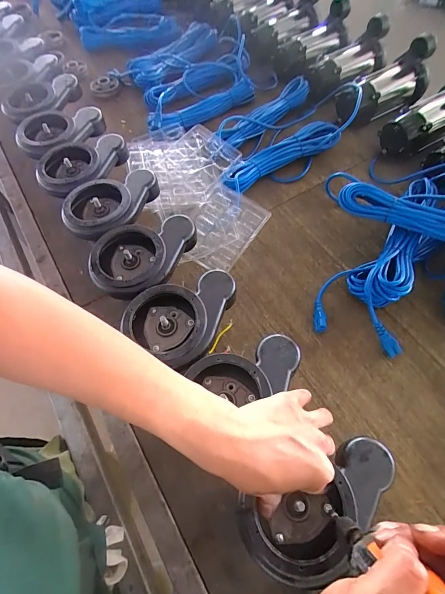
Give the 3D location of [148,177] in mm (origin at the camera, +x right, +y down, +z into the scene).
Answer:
(-132, -213, 585)

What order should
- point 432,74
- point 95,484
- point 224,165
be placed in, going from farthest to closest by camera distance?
point 432,74 → point 224,165 → point 95,484

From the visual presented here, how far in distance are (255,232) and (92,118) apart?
0.418 meters

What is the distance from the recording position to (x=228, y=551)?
456 millimetres

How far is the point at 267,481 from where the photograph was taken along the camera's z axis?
266 millimetres

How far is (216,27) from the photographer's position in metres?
1.221

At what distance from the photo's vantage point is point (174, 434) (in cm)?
25.2

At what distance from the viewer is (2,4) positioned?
91.0cm

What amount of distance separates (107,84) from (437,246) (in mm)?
1045

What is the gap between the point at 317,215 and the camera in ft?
2.543

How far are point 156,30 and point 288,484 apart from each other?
1.571m

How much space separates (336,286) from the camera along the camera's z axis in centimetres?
67.1

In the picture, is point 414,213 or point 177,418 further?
point 414,213

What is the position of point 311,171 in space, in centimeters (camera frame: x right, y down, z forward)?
(22.9, -32.2, 84.5)

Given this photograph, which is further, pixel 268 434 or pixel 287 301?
pixel 287 301

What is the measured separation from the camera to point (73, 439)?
0.536m

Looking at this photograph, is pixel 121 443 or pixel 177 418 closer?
pixel 177 418

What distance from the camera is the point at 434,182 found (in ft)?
2.367

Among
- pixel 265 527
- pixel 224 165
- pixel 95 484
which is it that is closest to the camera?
pixel 265 527

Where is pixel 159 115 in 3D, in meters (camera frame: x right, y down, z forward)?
(-0.172, -0.494, 0.894)

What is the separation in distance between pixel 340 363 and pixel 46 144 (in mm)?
688

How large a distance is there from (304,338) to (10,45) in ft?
3.498

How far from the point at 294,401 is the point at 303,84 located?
0.968 meters
